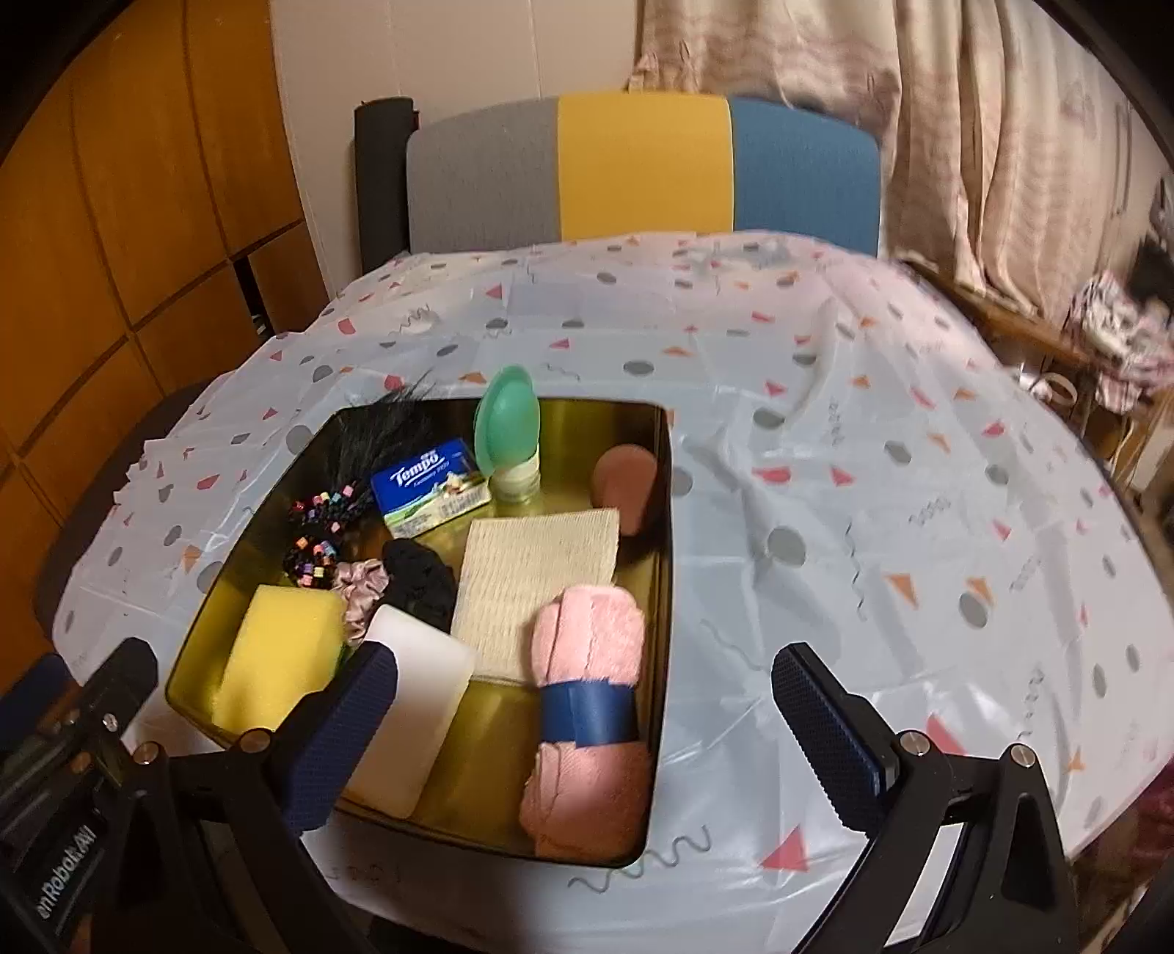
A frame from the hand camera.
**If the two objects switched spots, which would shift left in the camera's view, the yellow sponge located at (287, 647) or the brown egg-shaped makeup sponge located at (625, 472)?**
the brown egg-shaped makeup sponge

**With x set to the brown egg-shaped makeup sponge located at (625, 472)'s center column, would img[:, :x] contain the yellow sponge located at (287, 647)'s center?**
yes

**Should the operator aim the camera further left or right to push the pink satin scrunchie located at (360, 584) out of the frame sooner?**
right

